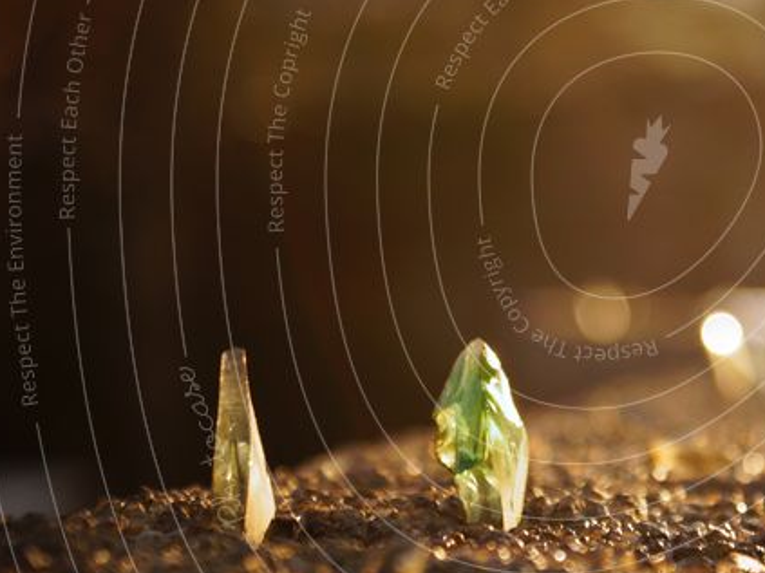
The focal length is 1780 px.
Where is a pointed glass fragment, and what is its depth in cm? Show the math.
Pixel: (241, 454)
Endpoints: (230, 349), (250, 544)
Apparent size = sqrt((250 - 230)^2 + (544 - 349)^2) = 196 px
True size: about 4.3 cm
Distance = focal length * true size / apparent size = 1780 * 4.3 / 196 = 39.1 cm
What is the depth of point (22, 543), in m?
0.393
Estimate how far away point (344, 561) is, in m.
0.383
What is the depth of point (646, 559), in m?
0.392
